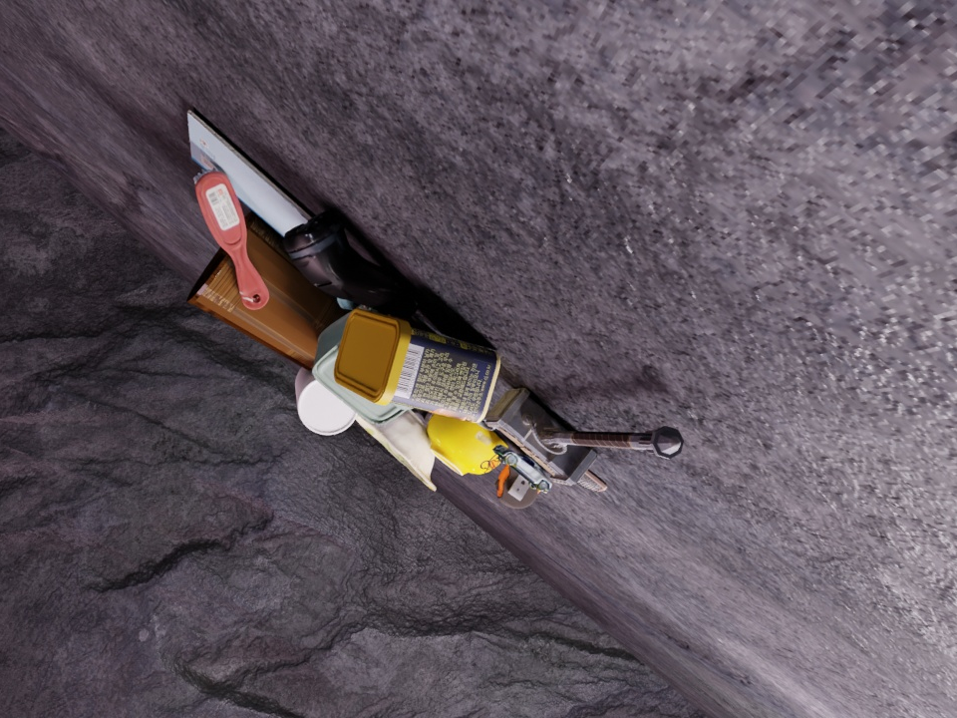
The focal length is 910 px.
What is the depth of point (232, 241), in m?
0.981
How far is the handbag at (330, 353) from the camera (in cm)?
104.2
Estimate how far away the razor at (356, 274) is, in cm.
83.0
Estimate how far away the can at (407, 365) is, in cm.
84.5
